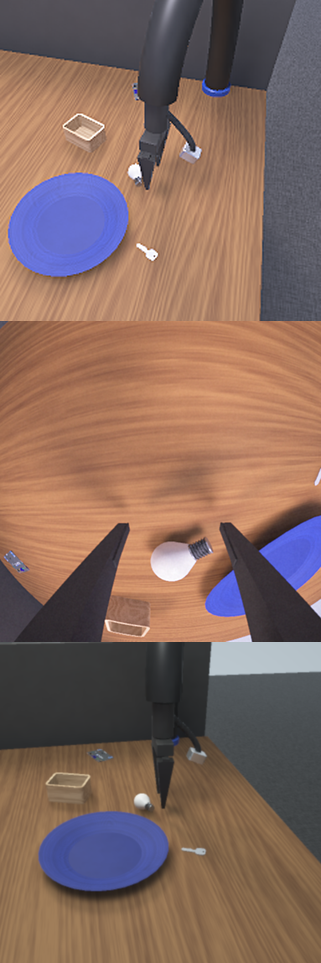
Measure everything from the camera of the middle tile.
Give me the direct distance from the plate at (285,559) to the tray at (127,616).
(A) 17 cm
(B) 25 cm
-> (B)
Camera distance of the point at (293,484)?
(A) 12 cm
(B) 3 cm
(C) 6 cm
(D) 23 cm
-> (A)
Report the depth value at the plate at (285,559).
(A) 51 cm
(B) 29 cm
(C) 16 cm
(D) 90 cm
-> (C)
Can you tell if the bulb at (178,558) is closer to the camera than the card at (20,563)?
(A) No
(B) Yes
-> (B)
camera to the point at (204,382) distance pls
(A) 15 cm
(B) 9 cm
-> (B)
Answer this for the image: the tray at (127,616) closer to the camera than the point at (236,396)?
(A) Yes
(B) No
-> (B)
The point at (4,435) and the point at (131,341): which of them is farther from the lens?
(A) the point at (4,435)
(B) the point at (131,341)
-> (A)
